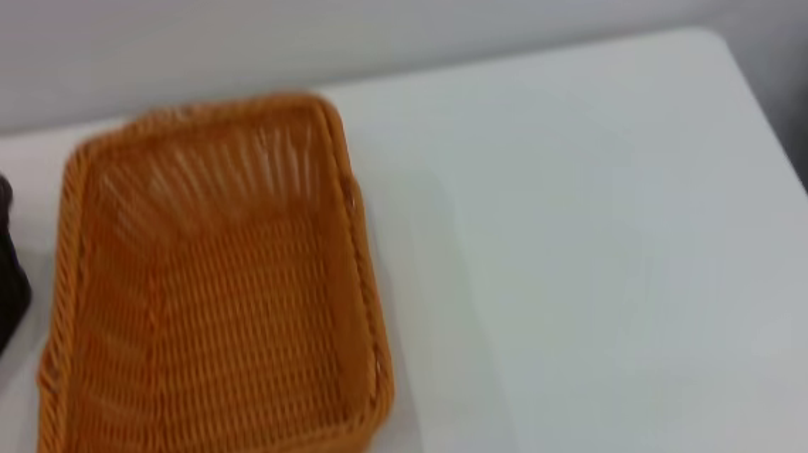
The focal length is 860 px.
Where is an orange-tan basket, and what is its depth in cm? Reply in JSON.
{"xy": [213, 297], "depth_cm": 60.8}
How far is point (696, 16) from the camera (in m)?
0.750
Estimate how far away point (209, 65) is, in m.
0.725
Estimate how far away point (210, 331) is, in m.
0.590
